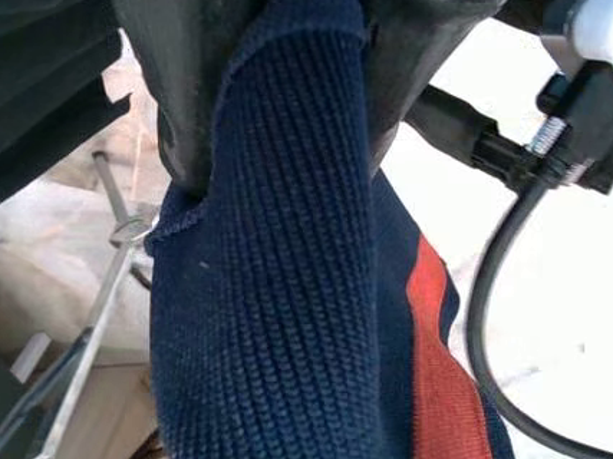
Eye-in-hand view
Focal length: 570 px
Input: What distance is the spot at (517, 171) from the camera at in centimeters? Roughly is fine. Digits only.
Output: 16
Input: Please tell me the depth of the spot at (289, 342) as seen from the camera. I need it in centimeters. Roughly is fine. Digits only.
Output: 6
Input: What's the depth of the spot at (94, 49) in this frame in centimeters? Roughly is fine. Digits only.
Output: 71
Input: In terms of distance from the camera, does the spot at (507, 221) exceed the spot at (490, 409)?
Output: yes
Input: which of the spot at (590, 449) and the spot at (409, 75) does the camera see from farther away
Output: spot at (590, 449)
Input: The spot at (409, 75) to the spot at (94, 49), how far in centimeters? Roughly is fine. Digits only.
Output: 74
